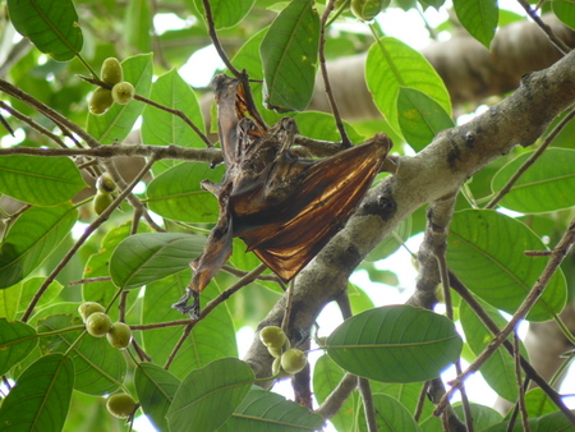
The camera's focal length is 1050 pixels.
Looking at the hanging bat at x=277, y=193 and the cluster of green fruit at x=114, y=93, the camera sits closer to the hanging bat.
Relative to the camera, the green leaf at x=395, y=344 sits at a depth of 85.2 centimeters.
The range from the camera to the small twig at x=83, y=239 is 85.2 centimeters.
